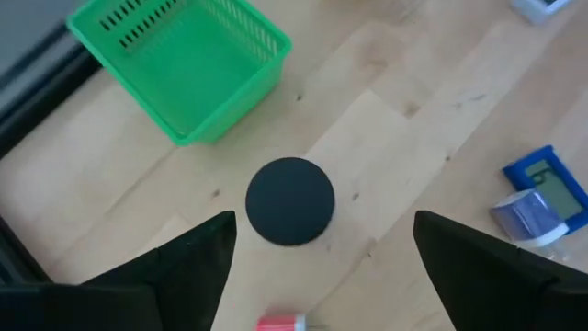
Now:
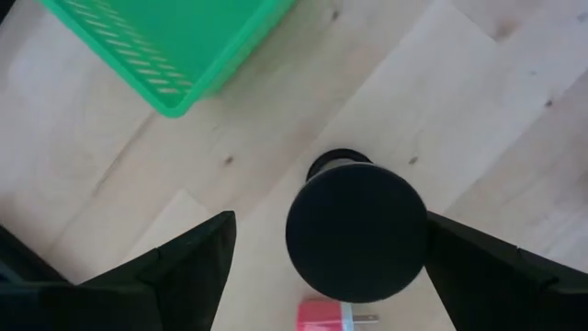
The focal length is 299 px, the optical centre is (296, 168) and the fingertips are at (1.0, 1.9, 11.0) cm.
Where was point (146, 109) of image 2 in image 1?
[160, 150]
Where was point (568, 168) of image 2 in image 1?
[469, 205]
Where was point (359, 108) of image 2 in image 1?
[315, 159]
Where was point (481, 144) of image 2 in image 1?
[404, 185]
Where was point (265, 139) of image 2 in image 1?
[245, 178]
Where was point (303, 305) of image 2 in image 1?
[265, 317]
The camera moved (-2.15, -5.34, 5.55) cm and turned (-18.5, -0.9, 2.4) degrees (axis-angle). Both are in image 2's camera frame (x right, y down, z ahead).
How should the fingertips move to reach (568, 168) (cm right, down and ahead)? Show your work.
Same point in image 1: (469, 205)
Lens distortion: small
Without the rotation = (469, 205) rotated by (18.5, 0.9, -2.4) degrees = (478, 100)
Shift in x = 478 − 568 = -90 px
Pixels from centre = 478 − 296 = 182 px
Depth = (focal length × move right − pixels from centre × move ahead) ÷ shift = (299 × (-2.15) − 182 × 5.55) ÷ (-90) = (-642.85 − 1010.1) ÷ (-90) = -1652.95 ÷ (-90) = 18.4 cm
Right of the camera ≈ 17.0 cm
Down from the camera ≈ 0.0 cm
Offset = (right, down, depth) − fingertips = (17.0, 0.0, 18.4) − (1.0, 1.9, 11.0) = (16.0, -1.9, 7.4) cm
Would closing now pinch that exact spot? no
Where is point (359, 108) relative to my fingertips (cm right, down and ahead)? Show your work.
Same point in image 1: (315, 159)
Lens distortion: small
Without the rotation = (315, 159) rotated by (18.5, 0.9, -2.4) degrees = (319, 57)
Shift in y = 57 − 108 = -51 px
Pixels from centre = 57 − 168 = -111 px
Depth = (focal length × move down − pixels from centre × move ahead) ÷ shift = (299 × (-5.34) − (-111) × 5.55) ÷ (-51) = (-1596.66 − (-616.05)) ÷ (-51) = -980.61 ÷ (-51) = 19.2 cm
Right of the camera = (x − centre x) × depth ÷ focal length = (359 − 296) × 19.2 ÷ 299 = 4.0 cm
Down from the camera = (y − centre y) × depth ÷ focal length = (108 − 168) × 19.2 ÷ 299 = -3.9 cm
Offset = (right, down, depth) − fingertips = (4.0, -3.9, 19.2) − (1.0, 1.9, 11.0) = (3.0, -5.8, 8.2) cm
Would closing now pinch that exact spot? no
